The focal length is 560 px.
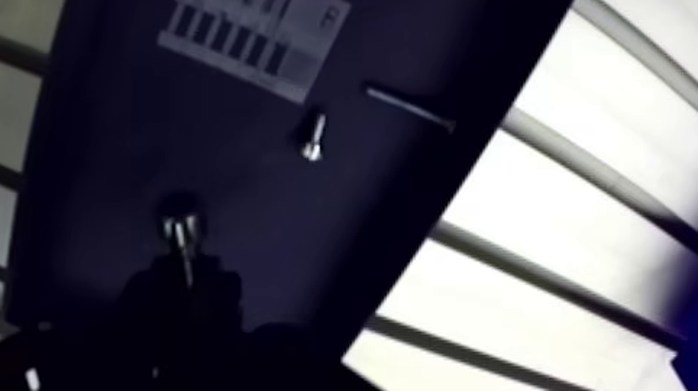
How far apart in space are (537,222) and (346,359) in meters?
0.101

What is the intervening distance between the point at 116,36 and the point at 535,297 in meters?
0.193

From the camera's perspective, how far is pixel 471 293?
224mm

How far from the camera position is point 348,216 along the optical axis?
19.5 cm

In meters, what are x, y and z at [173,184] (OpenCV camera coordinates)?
(-0.060, -0.004, 0.185)

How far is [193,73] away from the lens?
16.7 centimetres

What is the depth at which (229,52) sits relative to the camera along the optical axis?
0.165m

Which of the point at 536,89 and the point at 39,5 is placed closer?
the point at 39,5

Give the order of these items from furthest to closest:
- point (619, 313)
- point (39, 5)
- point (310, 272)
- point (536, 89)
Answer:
point (619, 313)
point (310, 272)
point (536, 89)
point (39, 5)

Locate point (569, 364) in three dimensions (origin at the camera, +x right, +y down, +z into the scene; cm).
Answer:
(11.1, 8.1, 25.0)

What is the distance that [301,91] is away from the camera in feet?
0.568

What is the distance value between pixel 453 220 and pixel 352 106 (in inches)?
2.44

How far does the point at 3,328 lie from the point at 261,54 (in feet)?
0.563

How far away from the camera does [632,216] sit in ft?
0.697

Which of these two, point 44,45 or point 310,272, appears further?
point 310,272

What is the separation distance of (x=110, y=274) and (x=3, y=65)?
91 millimetres

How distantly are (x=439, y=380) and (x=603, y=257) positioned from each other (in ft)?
0.309

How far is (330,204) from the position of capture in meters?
0.193

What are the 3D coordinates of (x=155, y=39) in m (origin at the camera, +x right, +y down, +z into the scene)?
(-0.059, -0.049, 0.161)

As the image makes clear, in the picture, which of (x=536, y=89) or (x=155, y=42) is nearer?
(x=155, y=42)

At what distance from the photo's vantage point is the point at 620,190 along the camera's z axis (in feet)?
0.697

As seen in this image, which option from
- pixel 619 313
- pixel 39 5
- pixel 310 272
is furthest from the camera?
pixel 619 313

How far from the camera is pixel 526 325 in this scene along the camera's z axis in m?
0.235
